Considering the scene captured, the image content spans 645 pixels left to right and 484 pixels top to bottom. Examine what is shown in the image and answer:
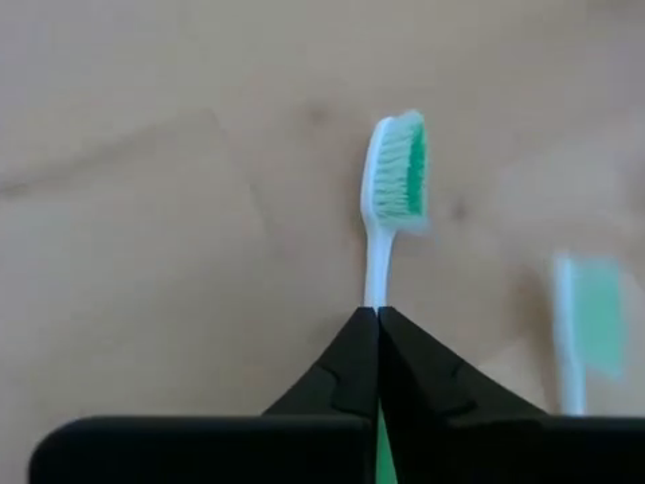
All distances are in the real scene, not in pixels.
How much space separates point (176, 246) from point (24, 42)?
62mm

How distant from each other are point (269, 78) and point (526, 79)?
0.078 meters

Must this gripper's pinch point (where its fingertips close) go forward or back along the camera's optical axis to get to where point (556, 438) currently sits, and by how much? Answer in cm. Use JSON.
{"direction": "back", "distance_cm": 7.5}

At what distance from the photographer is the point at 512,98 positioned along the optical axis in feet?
0.418

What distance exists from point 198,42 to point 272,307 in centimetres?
7.1

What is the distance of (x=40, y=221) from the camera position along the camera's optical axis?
99 millimetres

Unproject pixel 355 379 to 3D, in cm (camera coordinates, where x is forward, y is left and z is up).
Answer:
(6.8, -0.5, -2.2)

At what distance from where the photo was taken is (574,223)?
0.123m

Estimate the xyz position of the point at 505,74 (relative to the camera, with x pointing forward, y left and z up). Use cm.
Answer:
(13.0, -5.5, 5.0)

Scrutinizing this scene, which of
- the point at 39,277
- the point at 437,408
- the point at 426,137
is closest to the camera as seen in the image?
the point at 437,408

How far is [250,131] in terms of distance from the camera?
110 mm

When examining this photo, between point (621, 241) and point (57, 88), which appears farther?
point (621, 241)

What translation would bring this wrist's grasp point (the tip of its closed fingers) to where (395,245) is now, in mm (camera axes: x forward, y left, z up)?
(1, -6, 19)

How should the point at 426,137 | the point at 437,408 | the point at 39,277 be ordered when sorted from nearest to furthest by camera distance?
the point at 437,408
the point at 39,277
the point at 426,137

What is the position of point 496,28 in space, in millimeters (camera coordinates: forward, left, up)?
(134, -54, 66)

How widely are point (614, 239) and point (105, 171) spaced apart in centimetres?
13.9

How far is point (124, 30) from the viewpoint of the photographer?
4.36 inches

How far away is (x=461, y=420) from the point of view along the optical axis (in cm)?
5.5

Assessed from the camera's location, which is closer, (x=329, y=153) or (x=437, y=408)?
(x=437, y=408)

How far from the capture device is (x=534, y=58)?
134 millimetres

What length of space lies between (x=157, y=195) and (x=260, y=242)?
1.06 inches

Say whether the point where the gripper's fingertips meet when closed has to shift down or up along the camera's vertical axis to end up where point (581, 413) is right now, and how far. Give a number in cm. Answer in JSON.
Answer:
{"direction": "down", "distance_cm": 2.5}

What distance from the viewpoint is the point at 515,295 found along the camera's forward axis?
0.114 m

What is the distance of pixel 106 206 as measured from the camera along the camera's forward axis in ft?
0.335

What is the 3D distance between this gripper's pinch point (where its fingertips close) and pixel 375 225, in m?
0.024

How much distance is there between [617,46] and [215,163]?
0.453 feet
